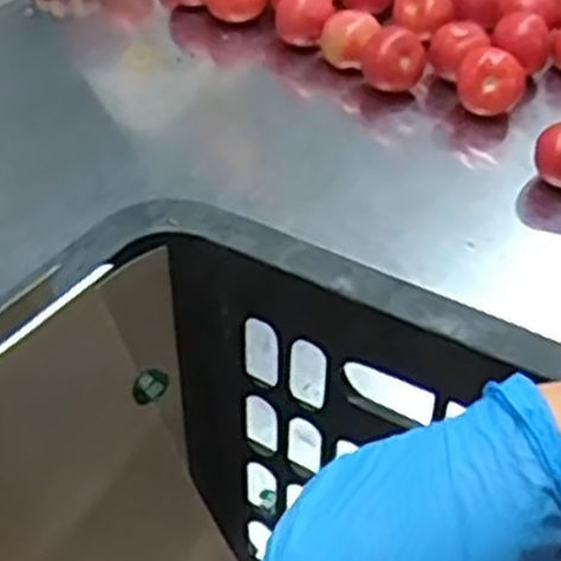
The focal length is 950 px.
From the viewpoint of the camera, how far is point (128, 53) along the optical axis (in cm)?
124.1

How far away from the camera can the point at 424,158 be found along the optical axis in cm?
99.0

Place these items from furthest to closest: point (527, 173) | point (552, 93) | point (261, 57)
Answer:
point (261, 57) → point (552, 93) → point (527, 173)

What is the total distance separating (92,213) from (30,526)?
1.634ft

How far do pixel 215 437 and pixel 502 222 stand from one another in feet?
1.447

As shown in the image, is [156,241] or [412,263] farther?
[412,263]

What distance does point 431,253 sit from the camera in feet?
2.653

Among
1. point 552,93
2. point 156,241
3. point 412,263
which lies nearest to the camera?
point 156,241

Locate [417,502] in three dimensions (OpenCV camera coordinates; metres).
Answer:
(0.039, 0.063, 0.266)

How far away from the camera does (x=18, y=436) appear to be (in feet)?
1.186

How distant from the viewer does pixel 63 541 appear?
0.392 metres

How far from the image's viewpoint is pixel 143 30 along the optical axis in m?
1.224

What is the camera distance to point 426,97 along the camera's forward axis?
0.989 meters

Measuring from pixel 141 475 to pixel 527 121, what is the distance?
72.9 centimetres

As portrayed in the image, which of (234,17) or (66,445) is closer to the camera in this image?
(66,445)

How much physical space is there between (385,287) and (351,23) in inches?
25.70

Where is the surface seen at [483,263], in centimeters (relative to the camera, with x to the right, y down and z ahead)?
(17.1, -1.4, 78.8)

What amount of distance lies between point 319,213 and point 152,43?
503 mm

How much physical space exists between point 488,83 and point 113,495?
639mm

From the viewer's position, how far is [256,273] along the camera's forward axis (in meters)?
0.421

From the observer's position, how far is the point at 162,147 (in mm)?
904

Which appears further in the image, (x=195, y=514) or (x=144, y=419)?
(x=195, y=514)

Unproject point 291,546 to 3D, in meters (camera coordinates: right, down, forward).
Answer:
(0.003, 0.080, 0.282)
